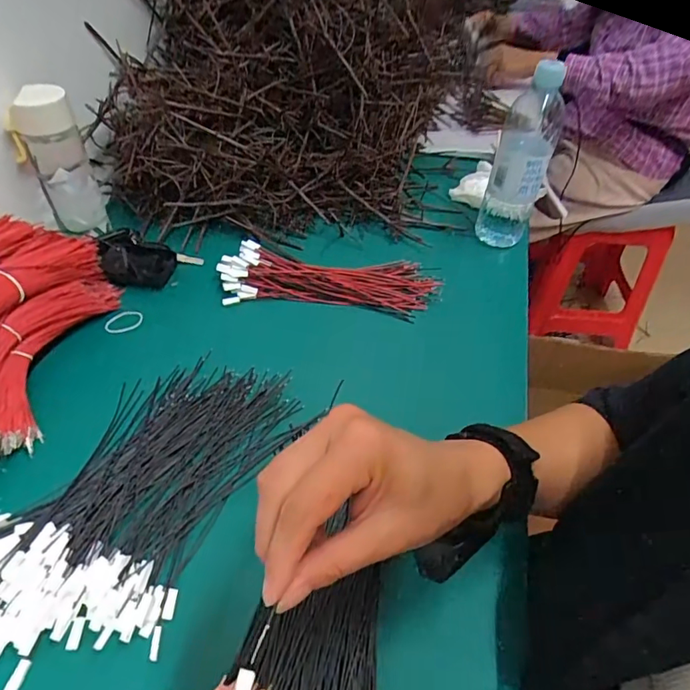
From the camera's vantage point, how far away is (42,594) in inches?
13.65

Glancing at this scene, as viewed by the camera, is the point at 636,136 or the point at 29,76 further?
the point at 636,136

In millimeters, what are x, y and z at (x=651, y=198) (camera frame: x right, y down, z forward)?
(807, -386, 1321)

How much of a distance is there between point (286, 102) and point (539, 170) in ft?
1.14

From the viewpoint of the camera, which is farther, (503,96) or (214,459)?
(503,96)

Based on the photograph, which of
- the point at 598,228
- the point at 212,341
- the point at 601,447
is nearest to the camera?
the point at 601,447

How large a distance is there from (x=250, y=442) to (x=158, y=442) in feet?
0.26

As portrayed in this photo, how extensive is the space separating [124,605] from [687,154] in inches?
59.27

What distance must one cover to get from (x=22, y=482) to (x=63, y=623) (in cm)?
14.3

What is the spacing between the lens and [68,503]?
39.6 cm

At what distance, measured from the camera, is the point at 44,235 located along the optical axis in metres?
0.53

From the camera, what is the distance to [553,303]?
153.1 centimetres

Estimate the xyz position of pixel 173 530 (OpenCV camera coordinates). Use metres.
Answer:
(-0.134, 0.145, 0.392)

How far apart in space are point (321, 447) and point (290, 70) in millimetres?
604

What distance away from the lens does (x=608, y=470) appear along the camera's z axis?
0.35 metres

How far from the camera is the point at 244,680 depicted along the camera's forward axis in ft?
0.68

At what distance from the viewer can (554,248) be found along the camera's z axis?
4.538 ft

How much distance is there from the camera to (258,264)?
599 millimetres

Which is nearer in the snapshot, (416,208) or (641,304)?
(416,208)

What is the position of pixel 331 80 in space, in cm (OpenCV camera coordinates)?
(-1.8, -34.7, 65.8)

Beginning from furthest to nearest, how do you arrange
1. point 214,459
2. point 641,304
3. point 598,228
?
point 641,304 > point 598,228 > point 214,459

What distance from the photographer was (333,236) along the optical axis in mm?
682

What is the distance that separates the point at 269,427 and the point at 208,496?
8.3 centimetres
